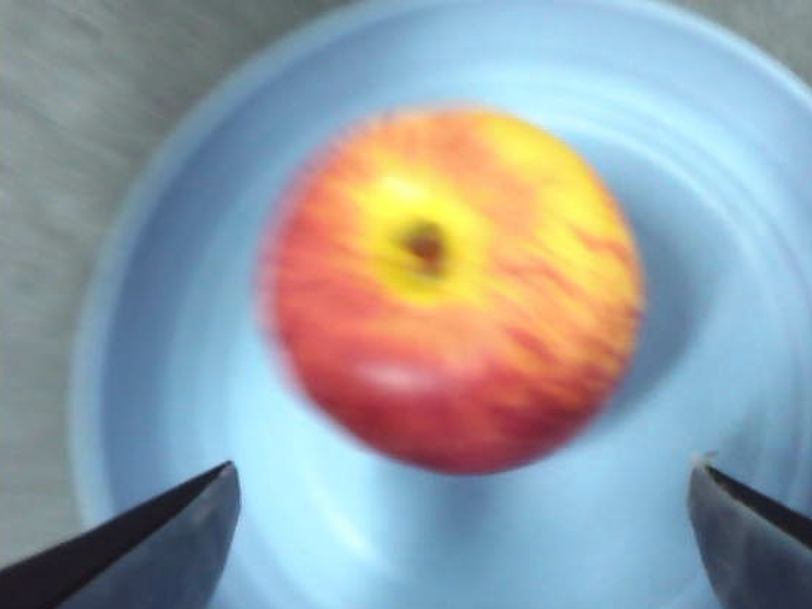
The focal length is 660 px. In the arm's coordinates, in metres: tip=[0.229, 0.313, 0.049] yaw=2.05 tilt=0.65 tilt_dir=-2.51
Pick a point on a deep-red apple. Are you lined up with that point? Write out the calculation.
Deep-red apple: at (452, 288)
Spot straight below the gripper: (470, 479)
Offset right in the image: about 0.001 m
Offset up in the image: about 0.028 m
Image right, in the arm's axes = (cos(yaw), sin(yaw)) = (cos(2.05), sin(2.05)) = (-0.461, 0.887)
Image up, in the arm's axes = (-sin(yaw), cos(yaw)) = (-0.887, -0.461)
Move = offset right * image right + offset up * image up = 0.001 * (-0.461, 0.887) + 0.028 * (-0.887, -0.461) = (-0.025, -0.012) m
Goal = tip + move = (0.229, 0.313) + (-0.025, -0.012) = (0.204, 0.301) m
Distance to move = sqrt((-0.025)^2 + (-0.012)^2) = 0.028 m
Lined up (within 0.02 m)? 0.028 >= 0.02, so no
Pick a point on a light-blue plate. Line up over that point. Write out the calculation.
Light-blue plate: at (769, 221)
Spot straight below the gripper: (470, 479)
Offset right in the image: about 0.074 m
Offset up in the image: about 0.068 m
Image right, in the arm's axes = (cos(yaw), sin(yaw)) = (cos(2.05), sin(2.05)) = (-0.461, 0.887)
Image up, in the arm's axes = (-sin(yaw), cos(yaw)) = (-0.887, -0.461)
Move = offset right * image right + offset up * image up = 0.074 * (-0.461, 0.887) + 0.068 * (-0.887, -0.461) = (-0.094, 0.034) m
Goal = tip + move = (0.229, 0.313) + (-0.094, 0.034) = (0.135, 0.347) m
Distance to move = sqrt((-0.094)^2 + 0.034^2) = 0.100 m
Lined up before moving (within 0.02 m)? 0.100 >= 0.02, so no
